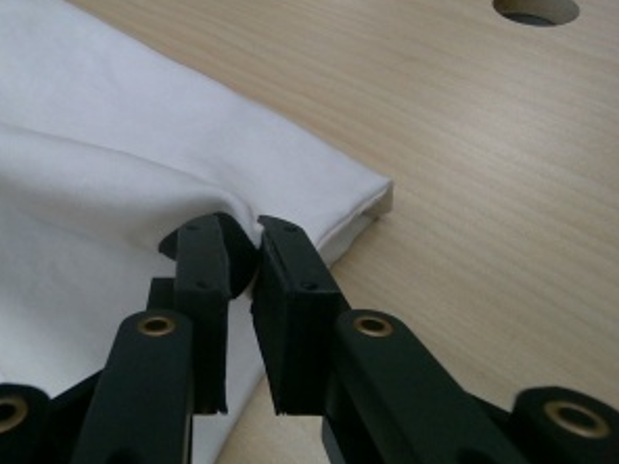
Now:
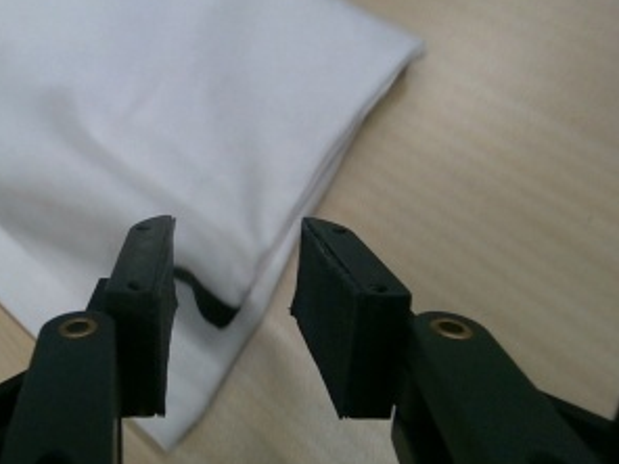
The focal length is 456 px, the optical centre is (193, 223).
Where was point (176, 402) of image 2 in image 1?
hidden
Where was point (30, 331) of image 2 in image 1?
hidden
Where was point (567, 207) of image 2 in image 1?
[612, 237]
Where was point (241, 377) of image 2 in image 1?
hidden
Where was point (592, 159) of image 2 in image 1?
out of view
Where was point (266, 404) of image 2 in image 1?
hidden
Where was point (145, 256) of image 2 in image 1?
on the gripper
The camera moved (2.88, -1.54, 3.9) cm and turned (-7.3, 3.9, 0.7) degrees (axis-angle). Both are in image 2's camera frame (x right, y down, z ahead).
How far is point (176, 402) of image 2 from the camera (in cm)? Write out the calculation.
In image 1: hidden, so can't triangulate
Estimated depth ≈ 12.6 cm
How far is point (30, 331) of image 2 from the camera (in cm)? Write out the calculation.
In image 1: hidden, so can't triangulate
Estimated depth ≈ 14.4 cm
